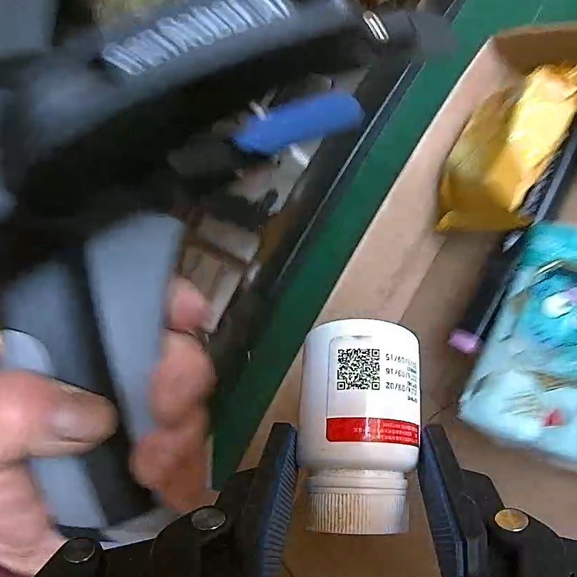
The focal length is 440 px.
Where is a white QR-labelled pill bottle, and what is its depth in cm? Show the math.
Pixel: (363, 401)
Endpoints: (298, 426), (421, 426)
Apparent span = 421 − 298 = 123 px
Real span ≈ 3.2 cm
Distance = focal length × real span ÷ apparent span = 440 × 3.2 ÷ 123 = 11.4 cm
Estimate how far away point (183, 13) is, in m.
0.063
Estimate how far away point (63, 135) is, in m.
0.062
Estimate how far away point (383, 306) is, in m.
0.196
